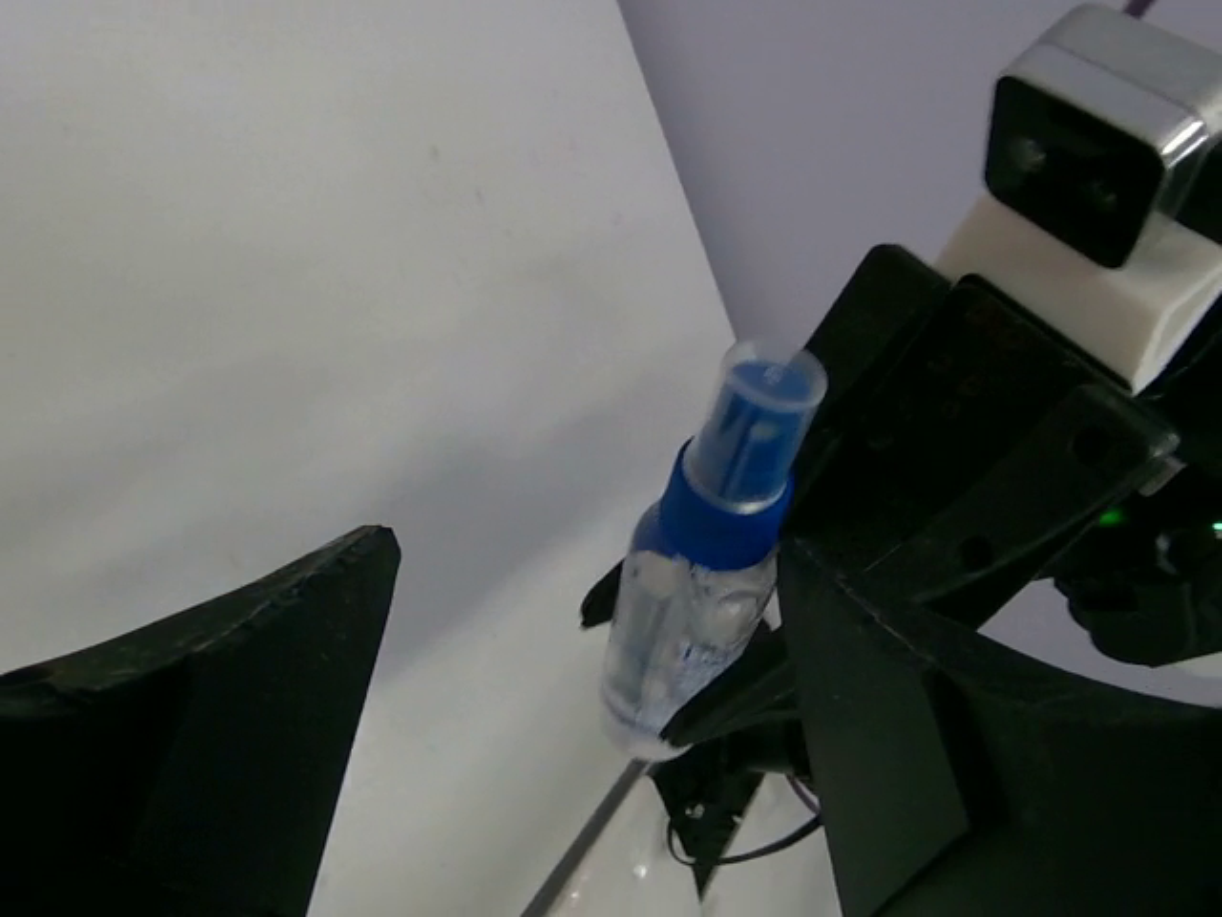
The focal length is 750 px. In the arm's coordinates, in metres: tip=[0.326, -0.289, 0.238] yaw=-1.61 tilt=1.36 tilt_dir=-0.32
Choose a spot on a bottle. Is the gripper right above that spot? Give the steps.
Bottle: at (697, 577)
Where the gripper would land: (580, 549)
Offset right in the image ≈ 0.007 m
Offset up in the image ≈ -0.008 m
Image right, in the arm's axes = (cos(yaw), sin(yaw)) = (cos(-1.61), sin(-1.61)) = (-0.039, -0.999)
Image up, in the arm's axes = (-sin(yaw), cos(yaw)) = (0.999, -0.039)
Move = offset right × image right + offset up × image up = 0.007 × (-0.039, -0.999) + (-0.008) × (0.999, -0.039) = (-0.008, -0.007) m
Goal = tip + move = (0.326, -0.289) + (-0.008, -0.007) = (0.318, -0.296) m
Distance to move = √((-0.008)² + (-0.007)²) = 0.011 m
Lined up (within 0.02 m)? 0.011 < 0.02, so yes
